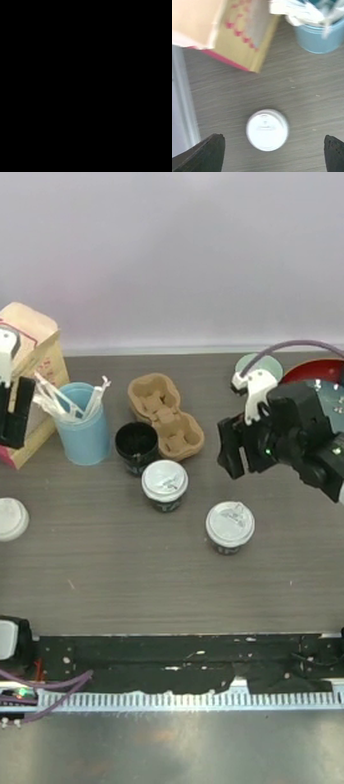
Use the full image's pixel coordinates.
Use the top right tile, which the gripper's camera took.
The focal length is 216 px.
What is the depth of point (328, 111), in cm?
45.8
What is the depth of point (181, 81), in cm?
52.0
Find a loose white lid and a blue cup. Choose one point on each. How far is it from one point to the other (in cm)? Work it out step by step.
Loose white lid: pixel (266, 130), depth ≈ 45.5 cm
Blue cup: pixel (320, 30), depth ≈ 31.7 cm
Offset across the image ≈ 18.1 cm
Depth offset = 45.5 - 31.7 = 13.8 cm
Straight-line distance = √(offset across the image² + depth offset²) = √(18.1² + 13.8²) = 22.8 cm
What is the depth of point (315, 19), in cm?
27.3
